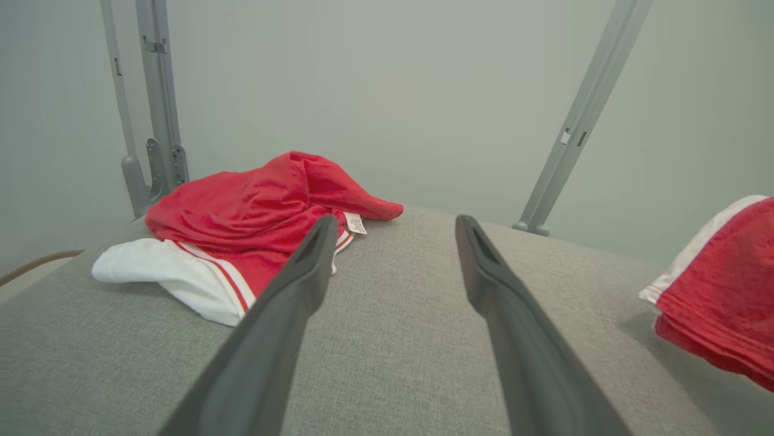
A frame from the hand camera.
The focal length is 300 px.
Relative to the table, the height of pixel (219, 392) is 15.9 centimeters.
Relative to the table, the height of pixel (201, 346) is 0.0 centimeters.
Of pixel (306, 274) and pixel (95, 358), pixel (306, 274) is higher.
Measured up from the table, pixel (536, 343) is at 16.7 centimeters.
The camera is 21.8 centimeters above the table.
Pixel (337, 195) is 4.9 centimeters above the table.
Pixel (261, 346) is 16.0 centimeters above the table.
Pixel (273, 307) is 16.1 centimeters above the table.
